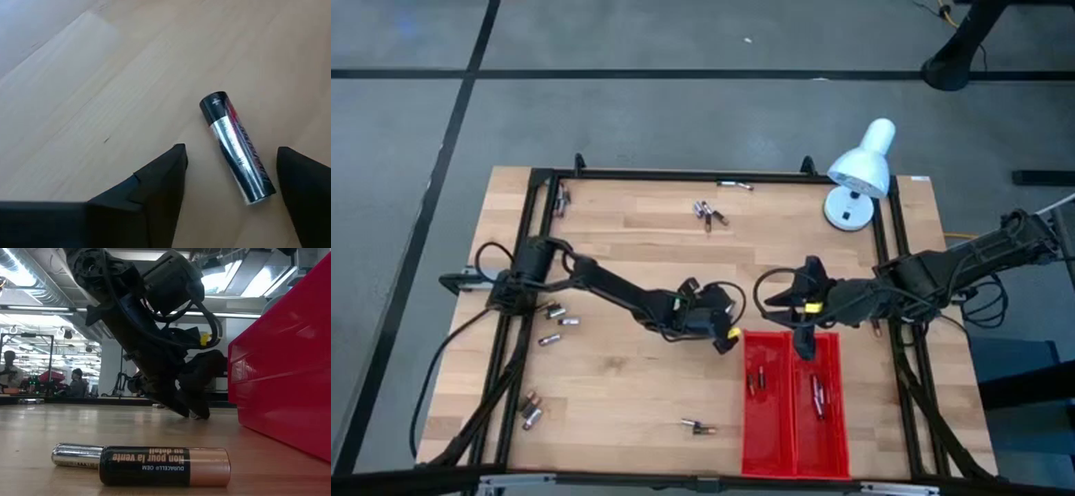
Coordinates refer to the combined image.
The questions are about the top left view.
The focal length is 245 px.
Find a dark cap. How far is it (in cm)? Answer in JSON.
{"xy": [215, 107], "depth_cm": 9.7}
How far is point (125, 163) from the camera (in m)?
0.10
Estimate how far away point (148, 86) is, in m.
0.12
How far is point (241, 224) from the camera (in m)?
0.09
